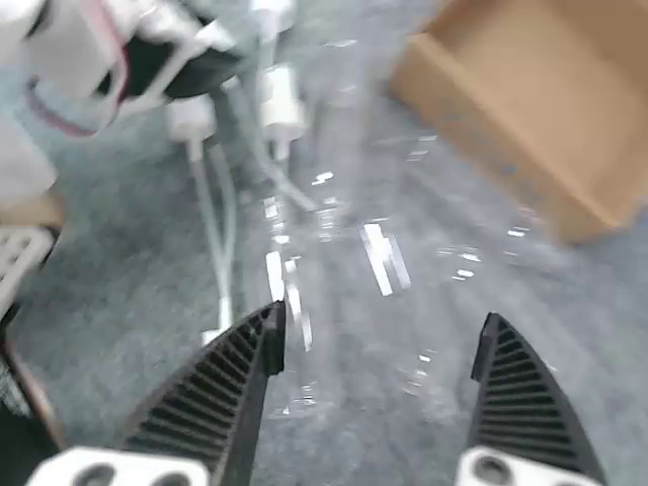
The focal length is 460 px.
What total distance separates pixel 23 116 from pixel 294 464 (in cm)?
24.7

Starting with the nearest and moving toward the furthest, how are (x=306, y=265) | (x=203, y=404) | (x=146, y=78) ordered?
(x=203, y=404)
(x=146, y=78)
(x=306, y=265)

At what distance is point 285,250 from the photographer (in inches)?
10.54

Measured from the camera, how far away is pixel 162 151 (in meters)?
0.268

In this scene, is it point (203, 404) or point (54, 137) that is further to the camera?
point (54, 137)

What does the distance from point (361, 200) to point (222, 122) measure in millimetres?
98

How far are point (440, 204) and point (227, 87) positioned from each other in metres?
0.154

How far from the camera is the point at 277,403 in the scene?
25.1 centimetres

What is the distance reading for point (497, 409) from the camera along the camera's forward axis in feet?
0.299

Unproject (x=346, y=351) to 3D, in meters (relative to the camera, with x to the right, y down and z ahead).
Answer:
(0.008, 0.062, 0.263)

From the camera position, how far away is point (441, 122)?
0.291 m

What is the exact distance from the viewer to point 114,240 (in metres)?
0.253

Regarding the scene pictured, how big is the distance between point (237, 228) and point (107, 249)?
7.0 centimetres

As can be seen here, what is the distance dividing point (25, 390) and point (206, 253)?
0.112 metres

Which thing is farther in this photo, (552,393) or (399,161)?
(399,161)

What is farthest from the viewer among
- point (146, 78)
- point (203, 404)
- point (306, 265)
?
point (306, 265)

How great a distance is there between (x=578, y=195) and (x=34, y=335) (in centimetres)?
31.3

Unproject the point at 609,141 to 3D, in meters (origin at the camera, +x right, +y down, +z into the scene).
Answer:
(0.199, -0.074, 0.331)

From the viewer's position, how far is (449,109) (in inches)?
11.02

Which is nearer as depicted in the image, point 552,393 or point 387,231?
point 552,393

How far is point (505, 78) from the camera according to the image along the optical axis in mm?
325

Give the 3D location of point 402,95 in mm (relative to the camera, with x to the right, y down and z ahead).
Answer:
(45, -97, 298)

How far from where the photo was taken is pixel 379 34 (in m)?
0.317
